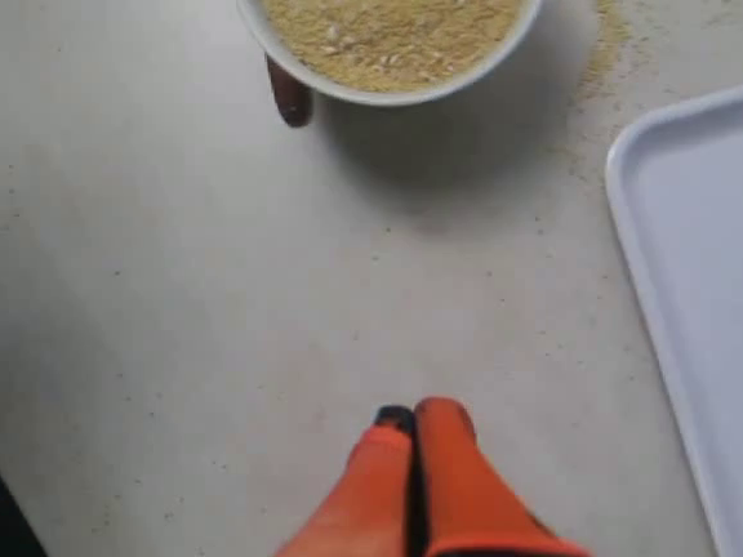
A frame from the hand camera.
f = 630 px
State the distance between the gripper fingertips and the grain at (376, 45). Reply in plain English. It measures 18.6 centimeters.
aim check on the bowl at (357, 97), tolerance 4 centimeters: No.
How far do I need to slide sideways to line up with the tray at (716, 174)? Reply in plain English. It's 13.5 centimeters to the right.
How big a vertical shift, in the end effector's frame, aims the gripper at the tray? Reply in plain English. Target offset 2.0 centimeters up.
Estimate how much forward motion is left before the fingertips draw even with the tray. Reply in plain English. 17.9 centimeters from the fingertips.
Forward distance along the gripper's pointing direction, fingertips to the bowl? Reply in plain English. 14.9 centimeters or so.
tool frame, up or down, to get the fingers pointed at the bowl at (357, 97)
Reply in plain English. It's up.
